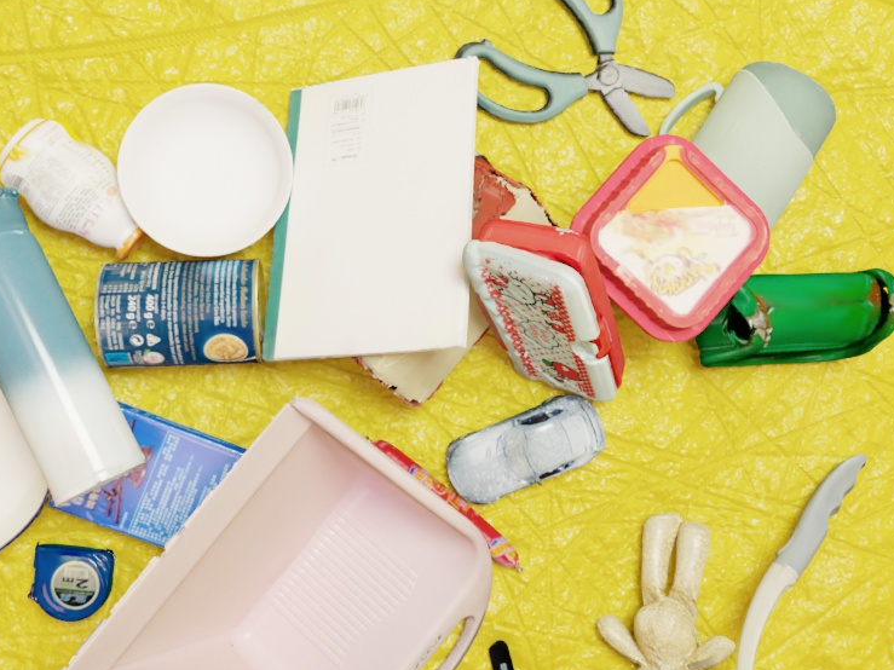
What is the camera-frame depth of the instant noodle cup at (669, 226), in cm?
78.6
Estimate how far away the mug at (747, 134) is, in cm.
82.2
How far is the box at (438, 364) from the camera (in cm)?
77.8
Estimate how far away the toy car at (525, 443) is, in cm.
82.6
